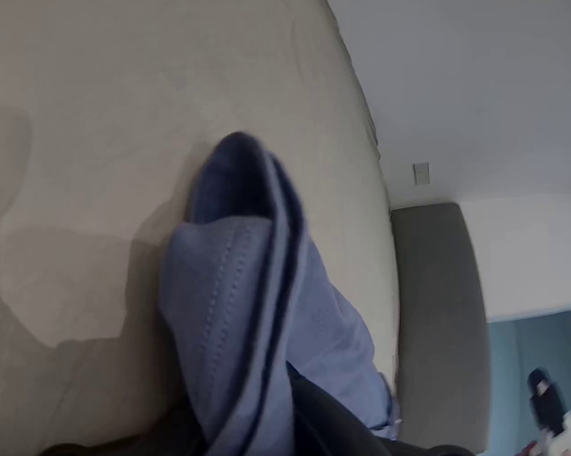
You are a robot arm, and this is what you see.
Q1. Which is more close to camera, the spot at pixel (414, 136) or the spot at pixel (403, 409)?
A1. The spot at pixel (403, 409)

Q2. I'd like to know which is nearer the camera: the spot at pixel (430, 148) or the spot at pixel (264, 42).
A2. The spot at pixel (264, 42)

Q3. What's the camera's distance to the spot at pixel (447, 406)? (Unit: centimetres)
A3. Approx. 81.1 cm

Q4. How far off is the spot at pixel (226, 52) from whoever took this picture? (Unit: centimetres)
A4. Approx. 13.0 cm

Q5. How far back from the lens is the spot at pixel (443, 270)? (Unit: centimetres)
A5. Approx. 126.1 cm

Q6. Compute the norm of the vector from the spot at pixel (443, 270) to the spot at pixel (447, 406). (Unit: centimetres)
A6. Approx. 72.0 cm

